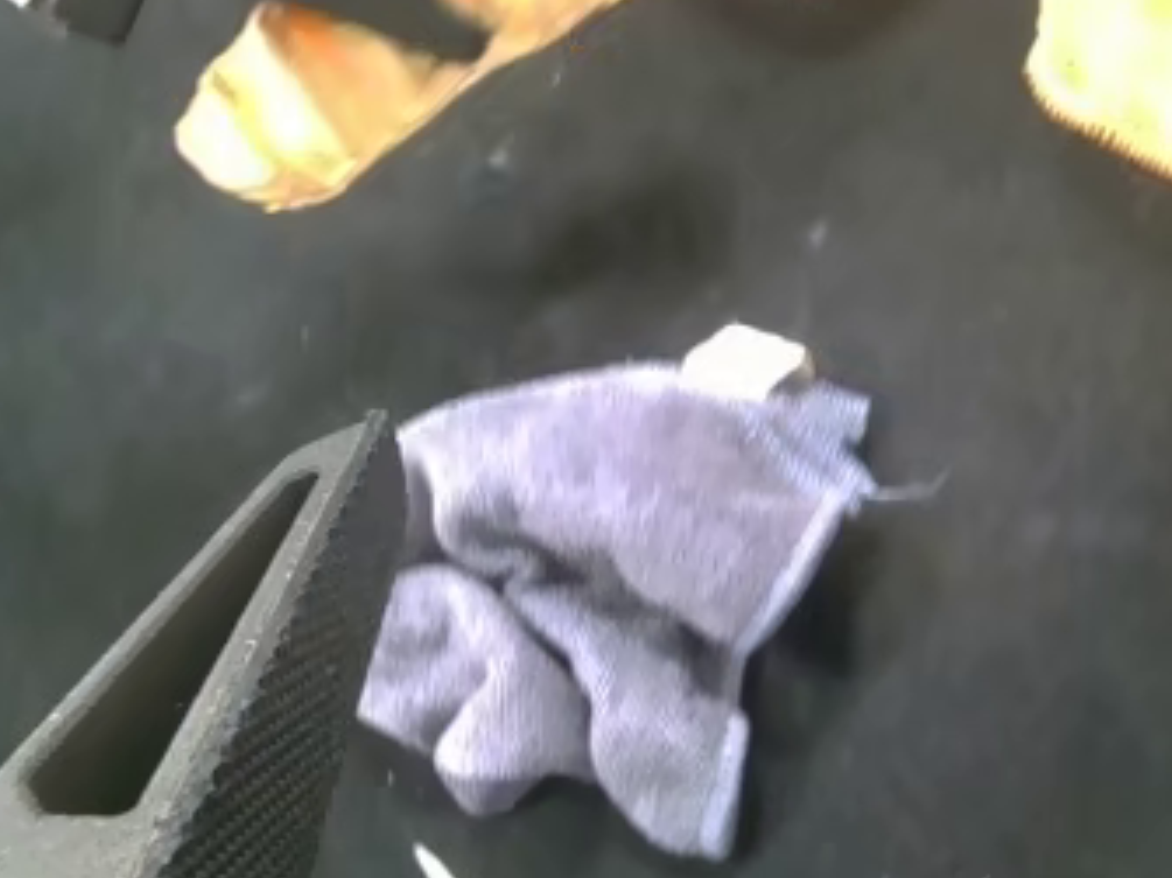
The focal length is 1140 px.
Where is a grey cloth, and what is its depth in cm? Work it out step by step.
Location: (634, 501)
Edges: (590, 781), (650, 365)
Size in the image = √((650 − 590)² + (781 − 365)²) = 420 px
True size ≈ 10.0 cm
Distance from the camera = focal length × true size / size in the image = 1140 × 10.0 / 420 = 27.1 cm
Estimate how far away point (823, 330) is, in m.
0.325
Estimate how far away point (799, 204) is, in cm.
34.6
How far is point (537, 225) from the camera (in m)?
0.367
